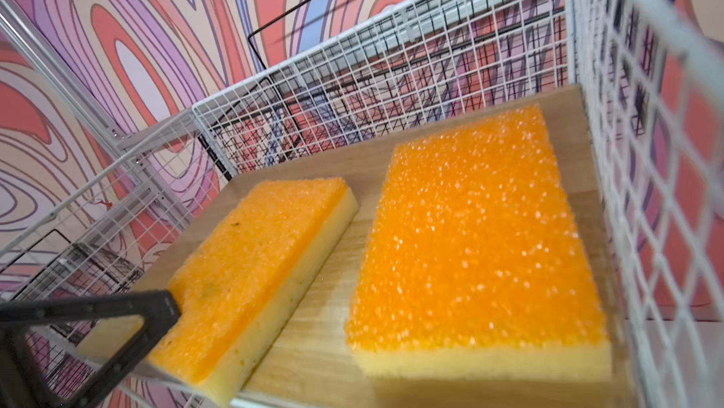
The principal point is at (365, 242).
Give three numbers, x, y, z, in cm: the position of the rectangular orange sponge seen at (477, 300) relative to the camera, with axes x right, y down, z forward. (3.6, 1.4, 9.5)
